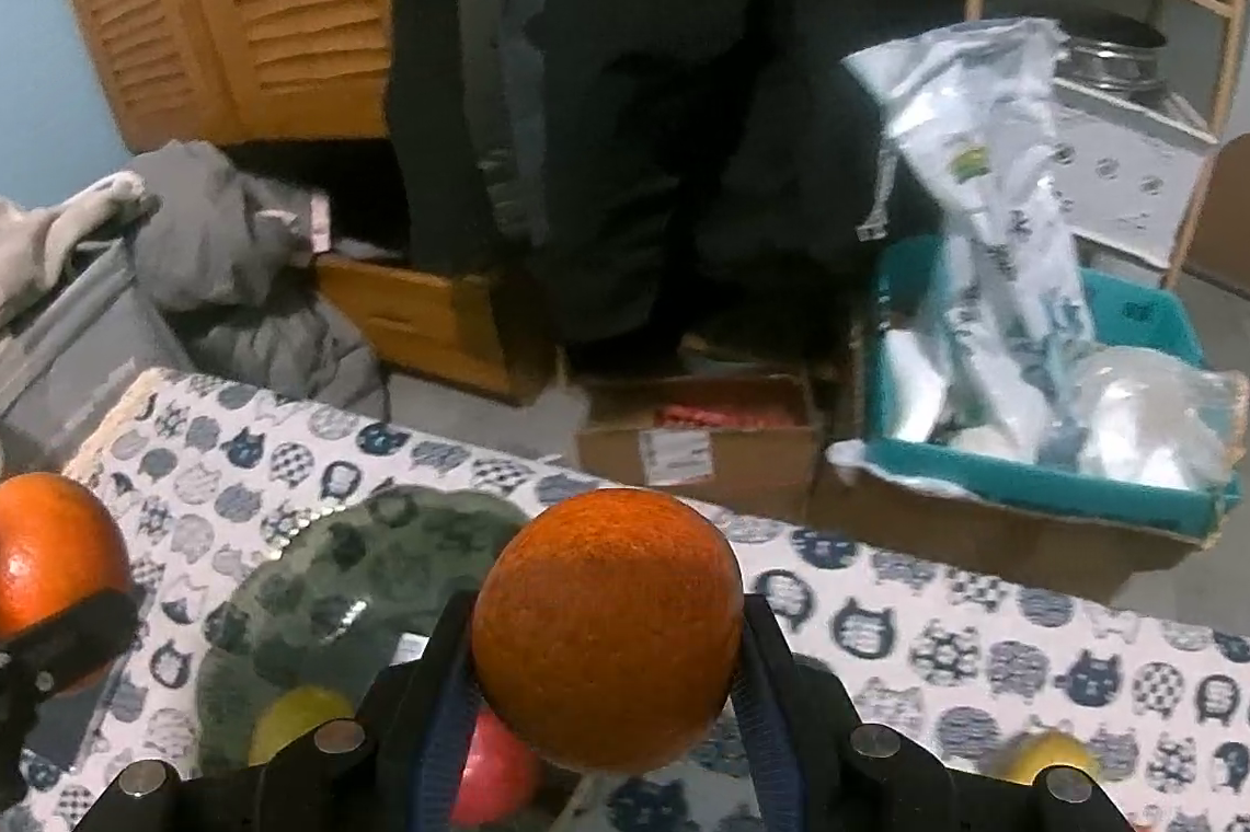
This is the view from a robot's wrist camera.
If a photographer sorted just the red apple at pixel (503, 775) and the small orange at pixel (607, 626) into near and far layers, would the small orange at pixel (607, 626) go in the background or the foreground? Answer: the foreground
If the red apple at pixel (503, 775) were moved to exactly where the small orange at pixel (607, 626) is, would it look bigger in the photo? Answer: yes
